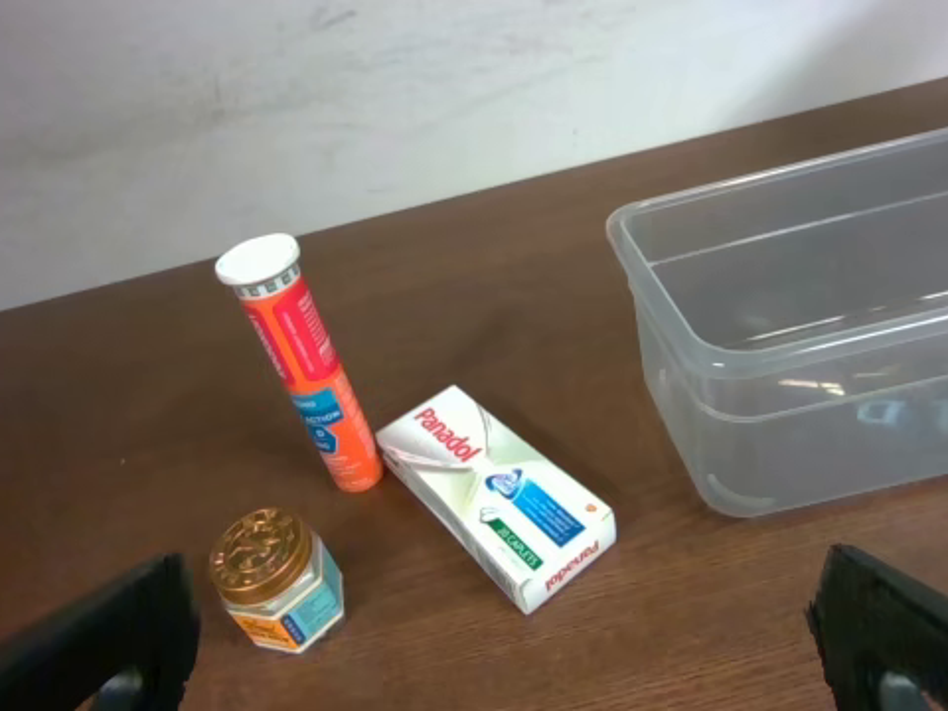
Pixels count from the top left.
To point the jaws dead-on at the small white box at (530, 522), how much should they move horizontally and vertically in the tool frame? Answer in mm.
Right 8 millimetres and down 107 millimetres.
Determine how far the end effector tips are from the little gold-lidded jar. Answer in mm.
179 millimetres.
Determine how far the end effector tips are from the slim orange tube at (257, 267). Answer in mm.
201 millimetres.
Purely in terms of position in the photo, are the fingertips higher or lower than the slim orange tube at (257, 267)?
Lower.
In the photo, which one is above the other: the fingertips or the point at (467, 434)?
The point at (467, 434).
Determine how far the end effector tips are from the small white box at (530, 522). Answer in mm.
176 millimetres.
